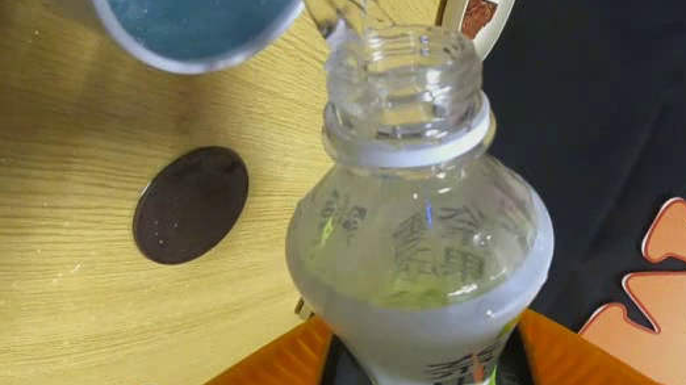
Input: I'm trying to figure out if the dark coaster @ [191, 205] or the bottle @ [418, 233] is closer to the camera. Which?
a) the bottle b) the dark coaster
Output: a
Input: I wonder if the surface at [622, 172] is further away from the camera than the surface at [298, 103].
a) Yes b) No
Output: a
Input: Estimate the camera's range to the surface at [427, 88].
a) 12 cm b) 7 cm
Output: b
